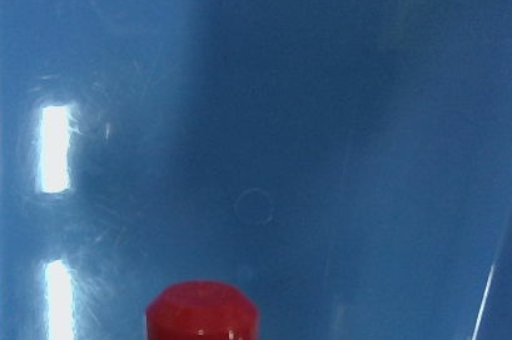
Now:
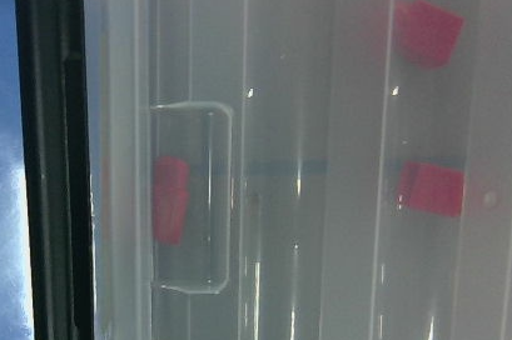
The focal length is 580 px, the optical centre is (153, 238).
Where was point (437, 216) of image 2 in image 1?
out of view
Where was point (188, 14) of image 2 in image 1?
out of view
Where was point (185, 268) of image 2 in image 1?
out of view
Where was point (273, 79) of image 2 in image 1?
out of view
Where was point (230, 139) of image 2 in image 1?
out of view
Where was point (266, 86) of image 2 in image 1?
out of view
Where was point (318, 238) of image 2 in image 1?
out of view
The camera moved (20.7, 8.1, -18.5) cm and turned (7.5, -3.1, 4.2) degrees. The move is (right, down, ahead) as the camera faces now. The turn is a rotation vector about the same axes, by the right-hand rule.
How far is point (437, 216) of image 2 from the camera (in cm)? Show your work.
Match in image 1: out of view, so can't triangulate
Estimated depth ≈ 42.2 cm
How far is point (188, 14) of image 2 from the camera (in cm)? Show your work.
Match in image 1: out of view, so can't triangulate
Estimated depth ≈ 40.1 cm
